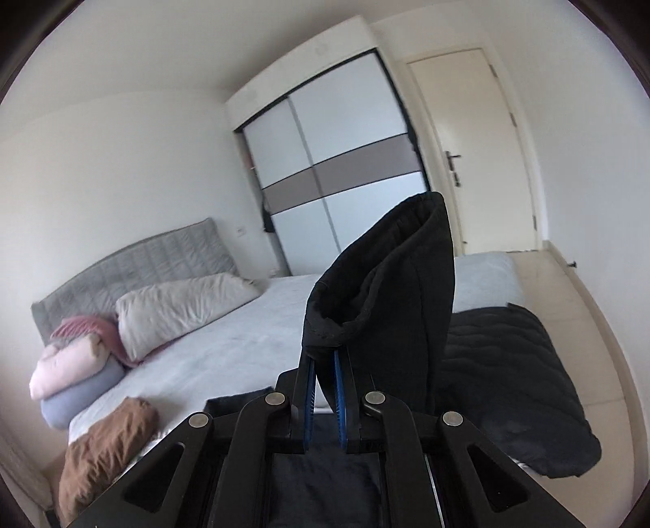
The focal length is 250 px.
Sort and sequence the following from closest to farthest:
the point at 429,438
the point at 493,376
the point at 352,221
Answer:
the point at 429,438, the point at 493,376, the point at 352,221

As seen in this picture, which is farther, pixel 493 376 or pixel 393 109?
pixel 393 109

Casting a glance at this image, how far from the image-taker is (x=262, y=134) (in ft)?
6.94

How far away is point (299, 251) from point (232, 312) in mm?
1256

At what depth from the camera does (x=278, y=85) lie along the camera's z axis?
1.75 metres

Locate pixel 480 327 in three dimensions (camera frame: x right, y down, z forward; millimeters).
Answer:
(355, 97, 487)

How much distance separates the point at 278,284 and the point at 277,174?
1226mm

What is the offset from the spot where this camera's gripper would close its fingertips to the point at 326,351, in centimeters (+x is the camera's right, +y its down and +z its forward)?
(0.0, -0.6, -1.6)

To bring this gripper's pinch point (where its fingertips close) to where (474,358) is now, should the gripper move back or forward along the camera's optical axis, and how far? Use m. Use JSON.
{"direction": "forward", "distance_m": 0.256}

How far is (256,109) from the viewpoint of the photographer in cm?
198.0

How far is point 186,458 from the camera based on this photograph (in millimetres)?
47

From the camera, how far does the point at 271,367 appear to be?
2.482 ft

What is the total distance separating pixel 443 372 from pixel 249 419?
0.41m

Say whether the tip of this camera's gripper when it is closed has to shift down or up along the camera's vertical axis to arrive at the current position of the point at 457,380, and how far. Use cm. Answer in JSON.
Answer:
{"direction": "down", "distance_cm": 12.4}

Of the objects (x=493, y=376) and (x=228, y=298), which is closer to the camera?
(x=493, y=376)

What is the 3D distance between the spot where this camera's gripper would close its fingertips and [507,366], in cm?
38.9

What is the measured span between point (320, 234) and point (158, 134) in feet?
5.99

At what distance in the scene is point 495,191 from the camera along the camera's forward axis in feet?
5.83

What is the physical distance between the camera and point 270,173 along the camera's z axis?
2.28 metres

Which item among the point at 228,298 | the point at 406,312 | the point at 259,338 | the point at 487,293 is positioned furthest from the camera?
the point at 228,298

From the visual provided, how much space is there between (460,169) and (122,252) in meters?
2.84

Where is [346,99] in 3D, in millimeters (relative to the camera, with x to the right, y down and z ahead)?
(171, -1451, 1574)

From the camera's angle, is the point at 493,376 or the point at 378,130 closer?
the point at 493,376

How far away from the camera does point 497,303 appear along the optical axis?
24.10 inches

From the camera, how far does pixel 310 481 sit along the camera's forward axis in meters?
0.32

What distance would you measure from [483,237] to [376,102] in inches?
60.58

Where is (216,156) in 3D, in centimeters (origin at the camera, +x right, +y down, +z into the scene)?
(-107.4, -126.9, 208.7)
